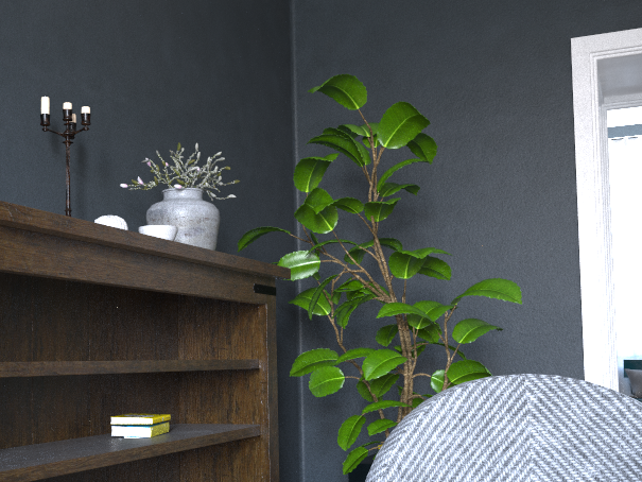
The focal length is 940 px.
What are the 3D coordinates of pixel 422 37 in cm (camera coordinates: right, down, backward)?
(49, -99, -473)

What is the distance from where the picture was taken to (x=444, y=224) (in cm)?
459

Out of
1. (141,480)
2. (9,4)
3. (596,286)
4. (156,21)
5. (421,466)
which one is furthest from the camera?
(596,286)

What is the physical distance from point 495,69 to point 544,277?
3.33ft

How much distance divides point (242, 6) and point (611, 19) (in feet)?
5.47

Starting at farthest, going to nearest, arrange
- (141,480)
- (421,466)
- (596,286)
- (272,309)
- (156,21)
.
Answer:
(596,286)
(156,21)
(272,309)
(141,480)
(421,466)

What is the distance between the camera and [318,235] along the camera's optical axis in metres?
4.79

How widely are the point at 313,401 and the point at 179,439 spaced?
205 centimetres

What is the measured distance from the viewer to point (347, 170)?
478 cm

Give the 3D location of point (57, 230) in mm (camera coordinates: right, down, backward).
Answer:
(-579, -23, -2038)

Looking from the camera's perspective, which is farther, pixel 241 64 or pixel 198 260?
pixel 241 64

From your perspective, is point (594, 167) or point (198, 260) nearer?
point (198, 260)

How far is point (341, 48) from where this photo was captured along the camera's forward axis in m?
4.87

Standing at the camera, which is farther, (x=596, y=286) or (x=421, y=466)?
(x=596, y=286)

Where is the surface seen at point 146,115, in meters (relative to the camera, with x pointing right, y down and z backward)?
(-0.64, -0.46, -3.43)

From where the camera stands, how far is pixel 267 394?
3.24m

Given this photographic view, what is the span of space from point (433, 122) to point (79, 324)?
7.82 ft

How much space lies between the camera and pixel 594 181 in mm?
4357

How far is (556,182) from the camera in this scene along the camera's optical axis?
14.6 feet

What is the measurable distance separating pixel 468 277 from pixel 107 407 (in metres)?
2.12

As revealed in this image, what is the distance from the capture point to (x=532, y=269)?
4.43 m

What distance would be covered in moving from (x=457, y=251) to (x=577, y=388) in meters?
3.21

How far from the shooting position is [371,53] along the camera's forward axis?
4.81 meters
